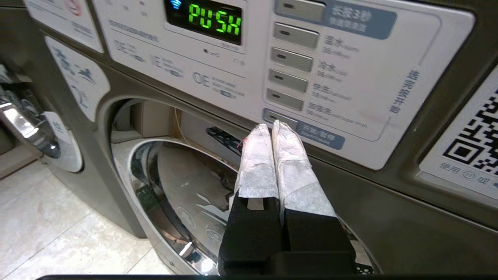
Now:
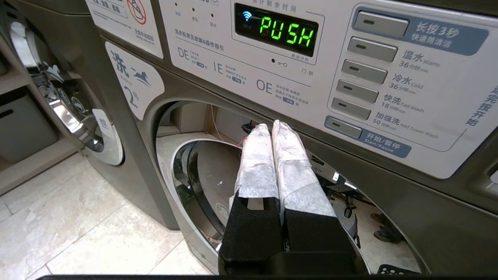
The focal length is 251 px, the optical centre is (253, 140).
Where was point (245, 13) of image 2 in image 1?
[173, 0]
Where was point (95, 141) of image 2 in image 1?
[52, 147]
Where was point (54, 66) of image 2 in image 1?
[1, 65]
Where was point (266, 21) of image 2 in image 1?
[194, 9]
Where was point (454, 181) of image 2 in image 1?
[387, 171]
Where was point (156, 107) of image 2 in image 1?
[105, 107]
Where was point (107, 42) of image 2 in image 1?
[47, 37]
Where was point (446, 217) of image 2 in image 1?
[385, 208]
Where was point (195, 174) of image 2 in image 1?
[155, 177]
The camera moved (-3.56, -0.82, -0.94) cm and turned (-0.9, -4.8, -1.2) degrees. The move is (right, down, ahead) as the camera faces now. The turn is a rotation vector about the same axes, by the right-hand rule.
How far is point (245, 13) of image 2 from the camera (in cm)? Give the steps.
In image 1: (173, 0)
Lens distortion: small
Corrected for the turn = (173, 0) rotated by (0.9, 4.8, 1.2) degrees = (198, -3)
Disparity in x = 198 − 245 = -47 px
Pixels from centre = 198 − 253 = -55 px
Depth = (focal length × move right − pixels from centre × move ahead) ÷ disparity = (251 × (-3.56) − (-55) × (-0.94)) ÷ (-47) = (-893.56 − 51.7) ÷ (-47) = -945.26 ÷ (-47) = 20.1 cm
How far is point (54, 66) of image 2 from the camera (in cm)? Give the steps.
In image 1: (1, 65)
Lens distortion: too large to triangulate
Depth ≈ 67.5 cm
